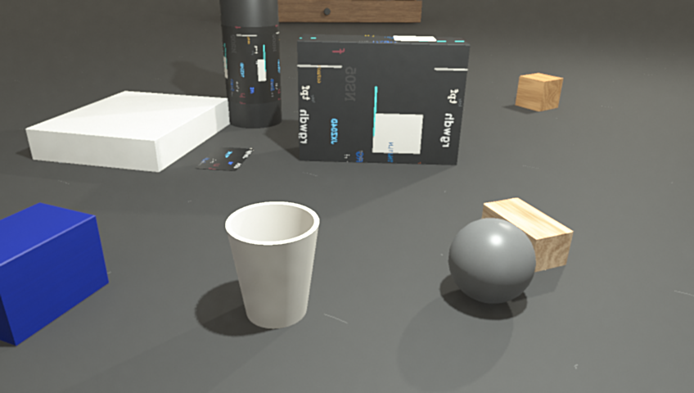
Operator: Estimate, in the real 3D scene, the distance from the point at (682, 49) to the box located at (129, 131). Use meters. Leave out the unit.
Robot: 1.769
Operator: How far does the camera sit from the point at (427, 131)? Use meters. Leave out the unit.
Robot: 0.682
Operator: Tell me the distance from the camera to the card located at (225, 159). Use meters. Leave out the unit.
Robot: 0.703
Operator: Which one's further back, the cube located at (538, 92) or the cup located at (275, 264)?
Robot: cube
Operator: Compute the depth of the point at (51, 133) in camera coordinates. Use meters. Leave out the unit.
Robot: 0.668
Operator: whether the point at (682, 49) is farther from the viewer than the box located at (129, 131)
Robot: yes
